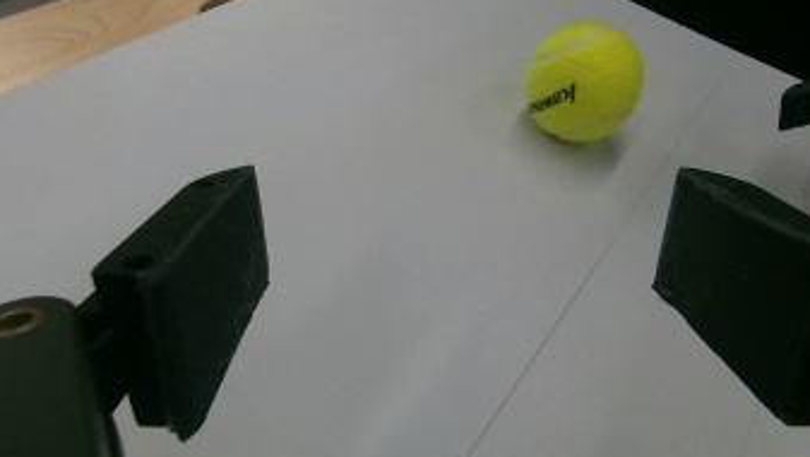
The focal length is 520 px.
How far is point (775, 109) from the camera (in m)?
0.387
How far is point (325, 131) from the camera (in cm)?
29.6
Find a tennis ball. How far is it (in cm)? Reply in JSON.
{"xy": [585, 78], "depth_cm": 27.7}
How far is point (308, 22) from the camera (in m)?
0.359
